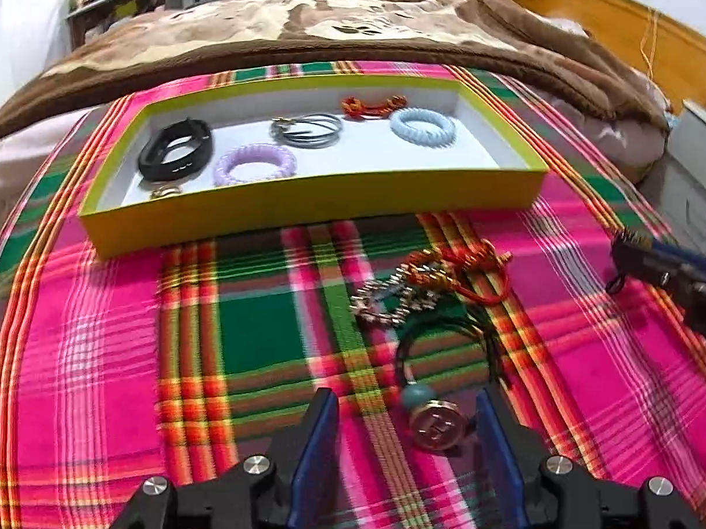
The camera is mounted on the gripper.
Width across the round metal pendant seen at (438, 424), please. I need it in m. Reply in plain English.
Edge to edge, the round metal pendant seen at (438, 424) spans 0.020 metres.

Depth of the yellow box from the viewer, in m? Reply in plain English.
Along the camera's viewing axis, the yellow box is 0.170 metres out.

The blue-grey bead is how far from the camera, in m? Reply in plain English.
The blue-grey bead appears at a camera distance of 0.130 metres.

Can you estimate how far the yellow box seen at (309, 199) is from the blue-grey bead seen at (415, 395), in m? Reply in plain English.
A straight line from the blue-grey bead seen at (415, 395) to the yellow box seen at (309, 199) would be 0.109 metres long.

